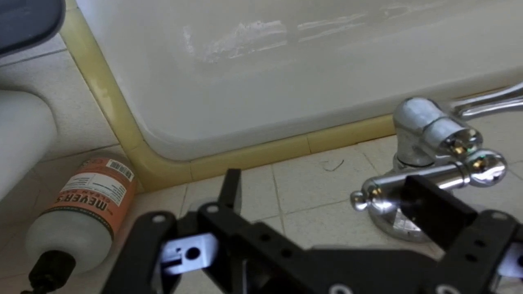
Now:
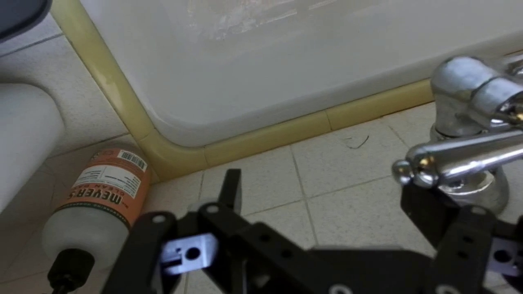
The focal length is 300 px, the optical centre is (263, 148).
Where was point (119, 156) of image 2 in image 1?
[108, 165]
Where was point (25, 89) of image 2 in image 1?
[24, 96]
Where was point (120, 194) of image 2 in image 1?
[106, 202]
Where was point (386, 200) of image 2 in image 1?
[354, 219]
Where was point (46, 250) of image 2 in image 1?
[30, 251]
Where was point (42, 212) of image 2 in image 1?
[24, 216]
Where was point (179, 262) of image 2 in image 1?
on the gripper
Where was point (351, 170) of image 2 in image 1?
[325, 190]
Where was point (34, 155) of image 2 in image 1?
[27, 159]
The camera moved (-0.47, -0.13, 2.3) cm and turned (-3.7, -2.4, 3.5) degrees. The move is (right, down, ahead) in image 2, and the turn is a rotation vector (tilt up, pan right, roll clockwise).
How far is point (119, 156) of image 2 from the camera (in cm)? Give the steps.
Same point in image 1: (108, 165)
Lens distortion: small
Without the rotation = (108, 165) rotated by (3.7, 2.4, -3.5) degrees = (125, 154)
Parallax in x = 125 - 119 = 6 px, too small to triangulate
Depth ≈ 30.6 cm
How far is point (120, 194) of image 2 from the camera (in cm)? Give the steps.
Same point in image 1: (106, 202)
Lens distortion: small
Without the rotation = (106, 202) rotated by (3.7, 2.4, -3.5) degrees = (126, 190)
Parallax in x = 126 - 120 = 6 px, too small to triangulate
Depth ≈ 27.3 cm
